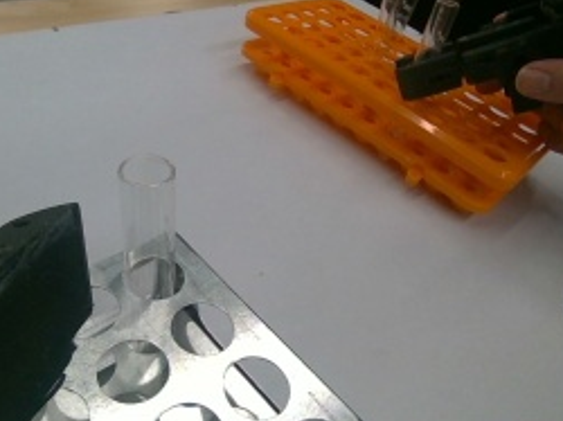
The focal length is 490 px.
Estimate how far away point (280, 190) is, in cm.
31.8
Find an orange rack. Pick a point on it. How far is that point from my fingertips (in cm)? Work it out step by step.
Where the fingertips would meet: at (320, 220), depth ≈ 11.2 cm
Orange rack: at (465, 147), depth ≈ 31.7 cm
Forward = object depth - fingertip depth = 31.7 - 11.2 = 20.5 cm
Right of the fingertips ≈ 11.2 cm
Down from the fingertips ≈ -4.4 cm
Straight-line distance = √(forward² + right² + down²) = √(20.5² + 11.2² + (-4.4)²) = 23.8 cm
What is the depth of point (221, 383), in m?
0.133
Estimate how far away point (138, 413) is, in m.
0.122
